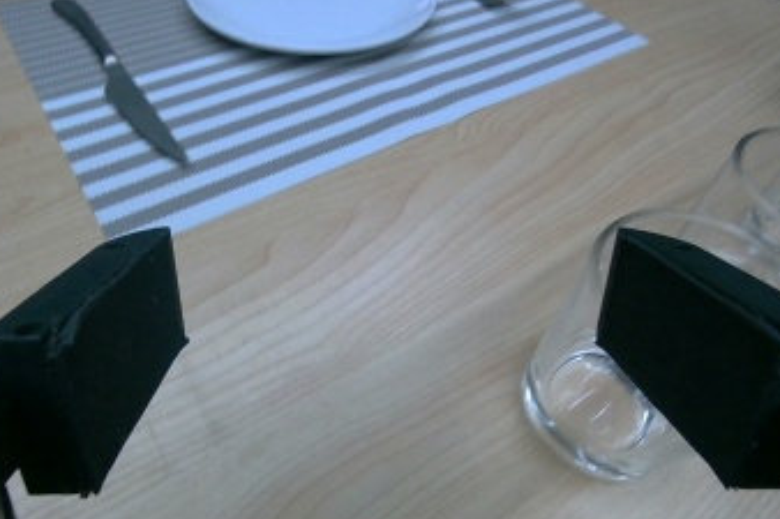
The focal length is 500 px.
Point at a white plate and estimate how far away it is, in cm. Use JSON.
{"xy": [289, 21], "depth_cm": 39.1}
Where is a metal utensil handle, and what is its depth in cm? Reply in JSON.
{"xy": [88, 33], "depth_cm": 36.6}
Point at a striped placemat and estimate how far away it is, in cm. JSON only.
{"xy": [275, 116], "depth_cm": 32.6}
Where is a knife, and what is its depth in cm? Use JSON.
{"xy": [123, 91], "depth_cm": 32.9}
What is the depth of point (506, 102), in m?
0.353
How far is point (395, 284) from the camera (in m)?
0.250
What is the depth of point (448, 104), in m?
0.347
